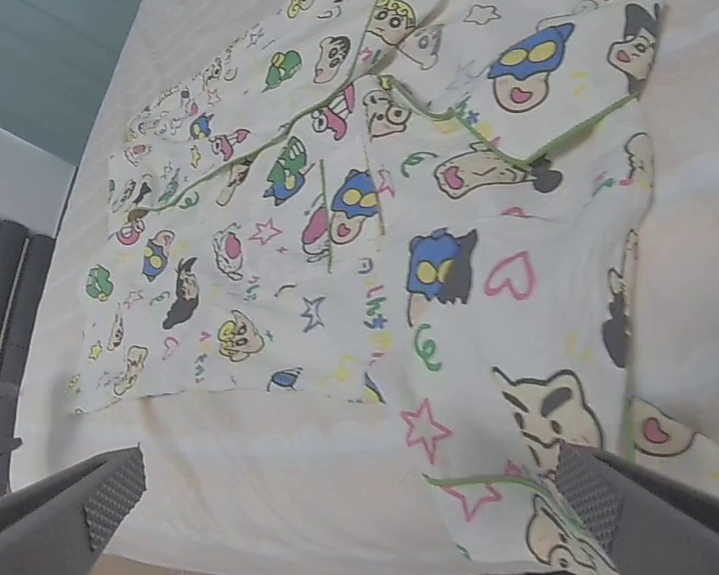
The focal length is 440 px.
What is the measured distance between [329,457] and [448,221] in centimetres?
14.0

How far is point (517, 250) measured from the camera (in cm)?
19.0

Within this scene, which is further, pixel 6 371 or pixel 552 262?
pixel 6 371

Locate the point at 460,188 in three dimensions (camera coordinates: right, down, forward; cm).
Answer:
(5.1, -4.9, 21.6)

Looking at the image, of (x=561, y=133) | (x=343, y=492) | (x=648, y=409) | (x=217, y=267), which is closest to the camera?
(x=648, y=409)

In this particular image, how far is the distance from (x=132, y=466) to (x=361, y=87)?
28.4cm

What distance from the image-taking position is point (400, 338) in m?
0.223

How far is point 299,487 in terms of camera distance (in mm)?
244

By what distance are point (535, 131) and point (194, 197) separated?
1.057 feet

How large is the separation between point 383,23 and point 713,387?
0.303 m

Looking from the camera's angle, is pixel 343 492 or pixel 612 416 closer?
pixel 612 416

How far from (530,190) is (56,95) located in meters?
2.449

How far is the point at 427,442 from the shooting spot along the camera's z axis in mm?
207

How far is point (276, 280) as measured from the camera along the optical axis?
0.286 meters

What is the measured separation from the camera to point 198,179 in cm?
40.8

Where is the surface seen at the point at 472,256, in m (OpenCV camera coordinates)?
(0.053, -0.014, 0.202)

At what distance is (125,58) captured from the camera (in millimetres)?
892

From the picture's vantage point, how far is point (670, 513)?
5.8cm

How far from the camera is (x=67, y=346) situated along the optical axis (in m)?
0.511

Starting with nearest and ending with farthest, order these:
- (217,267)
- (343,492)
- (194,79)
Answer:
(343,492), (217,267), (194,79)

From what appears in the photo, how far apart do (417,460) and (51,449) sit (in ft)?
1.572

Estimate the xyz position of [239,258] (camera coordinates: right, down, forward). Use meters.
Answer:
(-0.089, -0.020, 0.319)
